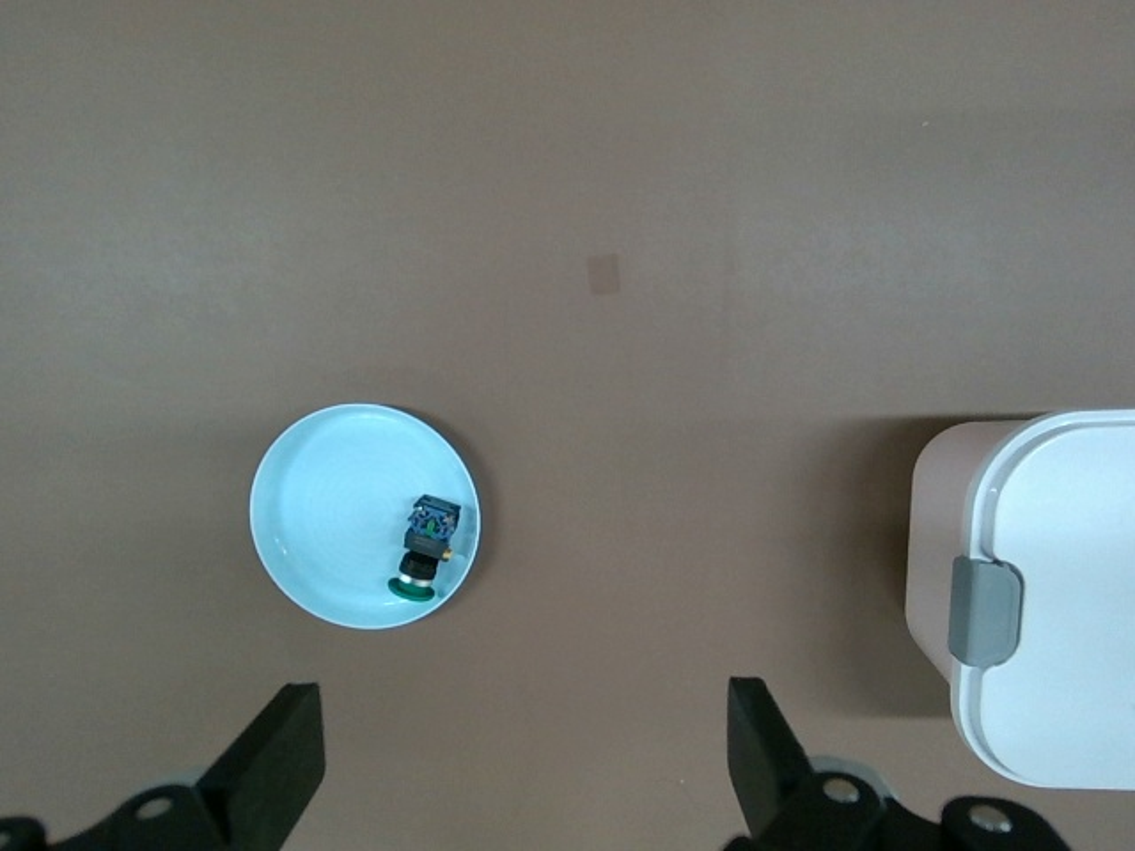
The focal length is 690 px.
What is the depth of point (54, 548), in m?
0.575
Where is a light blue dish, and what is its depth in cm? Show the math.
Pixel: (341, 479)
Edge pixels: (250, 516), (479, 516)
Apparent span = 479 - 250 = 229 px
Real span: about 18.5 cm
Depth = focal length * real span / apparent span = 690 * 18.5 / 229 = 55.7 cm
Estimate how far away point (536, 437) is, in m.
0.552
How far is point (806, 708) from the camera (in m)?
0.578
